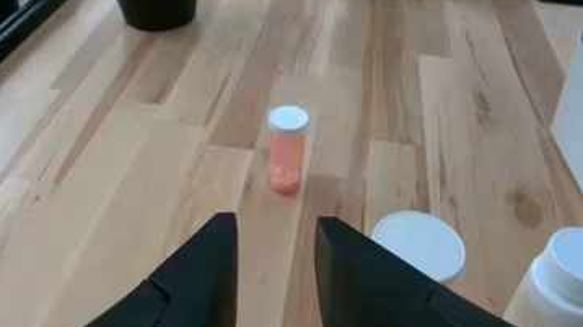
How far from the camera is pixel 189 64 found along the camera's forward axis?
507 millimetres

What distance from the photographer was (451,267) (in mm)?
257

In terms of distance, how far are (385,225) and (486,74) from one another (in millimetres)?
296

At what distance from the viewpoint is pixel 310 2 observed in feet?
2.03

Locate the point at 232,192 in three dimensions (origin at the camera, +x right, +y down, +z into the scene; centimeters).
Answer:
(-4.4, 2.1, 37.9)

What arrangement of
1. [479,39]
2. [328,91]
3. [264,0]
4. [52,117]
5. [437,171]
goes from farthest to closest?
[264,0] > [479,39] > [328,91] > [52,117] > [437,171]

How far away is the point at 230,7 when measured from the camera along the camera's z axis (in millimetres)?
603

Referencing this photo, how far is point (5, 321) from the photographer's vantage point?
0.954 ft

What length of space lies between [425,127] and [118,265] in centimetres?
26.9

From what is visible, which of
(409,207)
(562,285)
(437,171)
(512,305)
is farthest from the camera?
(437,171)

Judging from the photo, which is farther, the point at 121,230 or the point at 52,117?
the point at 52,117

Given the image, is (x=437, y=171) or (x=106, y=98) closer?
(x=437, y=171)

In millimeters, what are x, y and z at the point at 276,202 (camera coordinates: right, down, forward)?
(-12, 27, 375)

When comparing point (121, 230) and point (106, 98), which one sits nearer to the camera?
point (121, 230)

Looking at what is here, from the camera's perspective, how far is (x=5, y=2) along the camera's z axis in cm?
59.0

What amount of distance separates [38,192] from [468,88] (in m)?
0.38

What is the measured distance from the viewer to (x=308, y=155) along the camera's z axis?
414 mm

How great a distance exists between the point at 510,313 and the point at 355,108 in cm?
21.6

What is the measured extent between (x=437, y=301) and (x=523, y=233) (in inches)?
12.82

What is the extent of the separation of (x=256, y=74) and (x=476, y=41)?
0.776 feet

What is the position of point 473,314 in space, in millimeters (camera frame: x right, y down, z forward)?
(22, 19, 68)

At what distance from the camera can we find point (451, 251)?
265mm

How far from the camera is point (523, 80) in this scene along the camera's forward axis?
0.51m
